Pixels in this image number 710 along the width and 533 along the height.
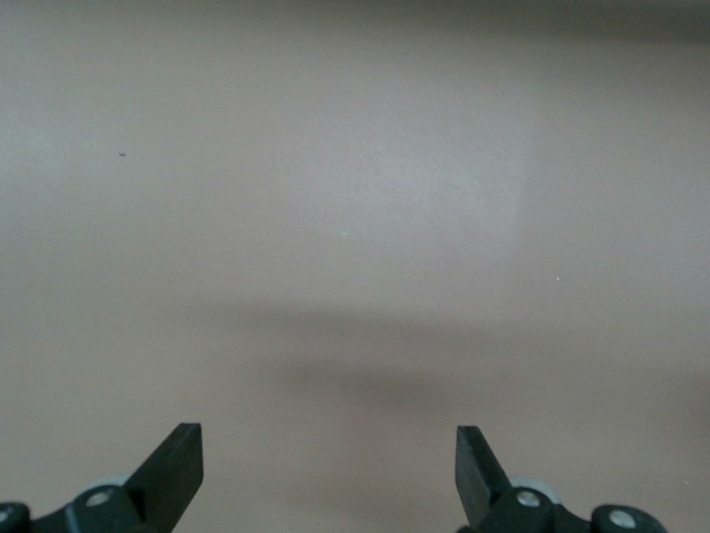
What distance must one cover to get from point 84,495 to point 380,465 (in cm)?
52.5

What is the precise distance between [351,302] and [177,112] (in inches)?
13.21

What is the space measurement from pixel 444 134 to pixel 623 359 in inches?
14.30

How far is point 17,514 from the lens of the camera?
0.097 metres

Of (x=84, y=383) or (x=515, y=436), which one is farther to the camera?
(x=84, y=383)

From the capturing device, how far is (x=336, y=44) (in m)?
0.540

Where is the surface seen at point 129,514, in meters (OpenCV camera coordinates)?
(-0.052, 0.057, 0.099)

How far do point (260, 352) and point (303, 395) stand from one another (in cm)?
8.1

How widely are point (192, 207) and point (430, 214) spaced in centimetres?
31.1

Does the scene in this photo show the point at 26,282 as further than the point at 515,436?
Yes

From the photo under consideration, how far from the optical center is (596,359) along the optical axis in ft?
1.776

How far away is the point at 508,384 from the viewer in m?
0.553

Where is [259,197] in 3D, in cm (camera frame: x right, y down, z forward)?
(-12.4, -8.9, 56.2)

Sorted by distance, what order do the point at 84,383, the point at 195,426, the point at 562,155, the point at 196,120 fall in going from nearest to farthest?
the point at 195,426 < the point at 562,155 < the point at 196,120 < the point at 84,383

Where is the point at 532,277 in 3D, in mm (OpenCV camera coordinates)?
(223, 13, 541)

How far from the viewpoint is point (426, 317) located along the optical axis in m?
0.555

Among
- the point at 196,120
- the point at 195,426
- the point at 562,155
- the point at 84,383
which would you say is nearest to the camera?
the point at 195,426

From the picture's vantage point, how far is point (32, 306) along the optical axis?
59.9cm

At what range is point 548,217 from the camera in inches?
21.02

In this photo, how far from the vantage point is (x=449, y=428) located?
56.3 cm

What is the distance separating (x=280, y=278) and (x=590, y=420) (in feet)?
1.446

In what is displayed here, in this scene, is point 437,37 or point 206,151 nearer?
point 437,37

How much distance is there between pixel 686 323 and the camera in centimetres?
53.0
